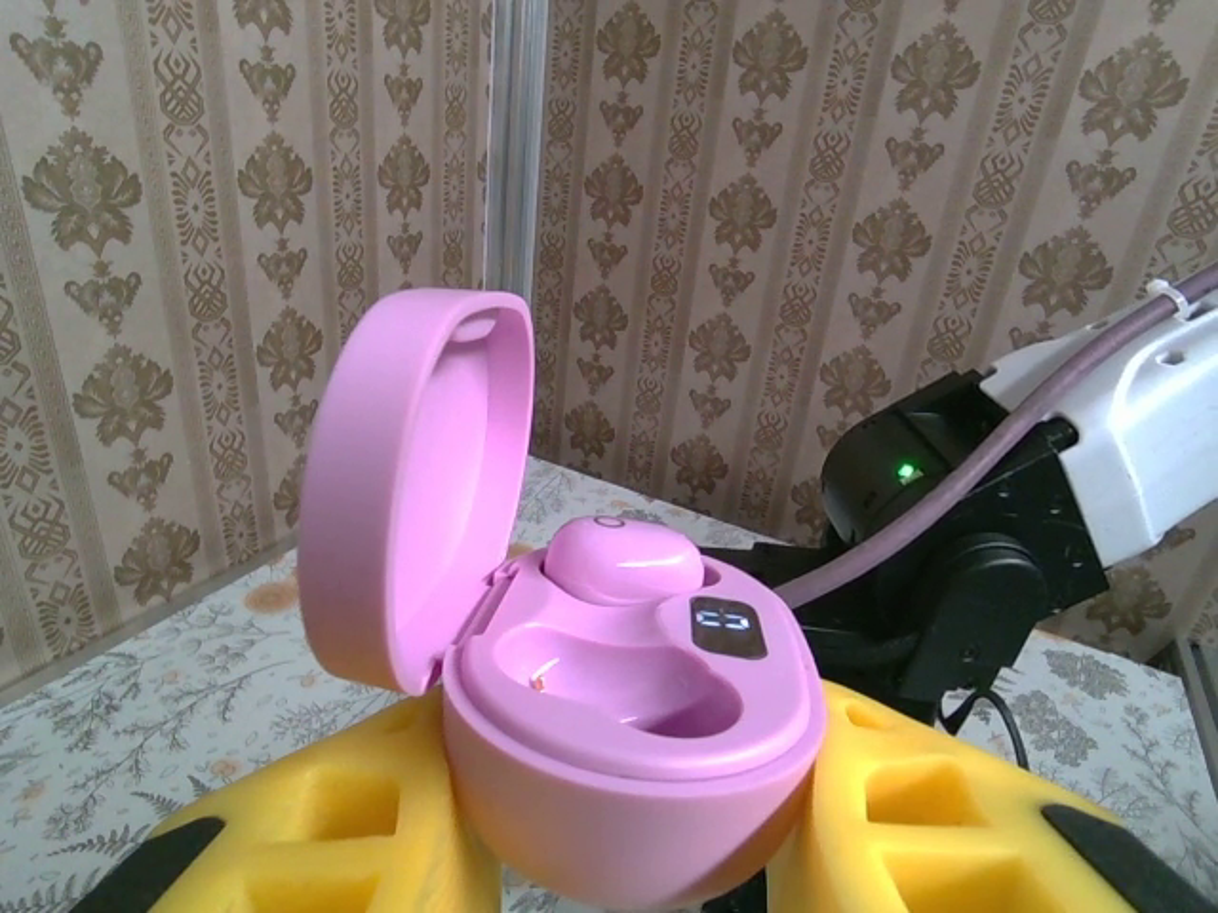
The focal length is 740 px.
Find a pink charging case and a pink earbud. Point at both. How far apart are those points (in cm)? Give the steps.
Pink charging case: at (636, 704), depth ≈ 8.0 cm
Pink earbud: at (606, 560), depth ≈ 9.3 cm
Offset across the image ≈ 1.4 cm
Depth offset = 9.3 - 8.0 = 1.3 cm
Total distance = sqrt(offset across the image^2 + depth offset^2) = sqrt(1.4^2 + 1.3^2) = 1.9 cm
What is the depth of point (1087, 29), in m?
0.55
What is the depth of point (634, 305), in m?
0.80
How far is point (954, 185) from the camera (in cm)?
62.2
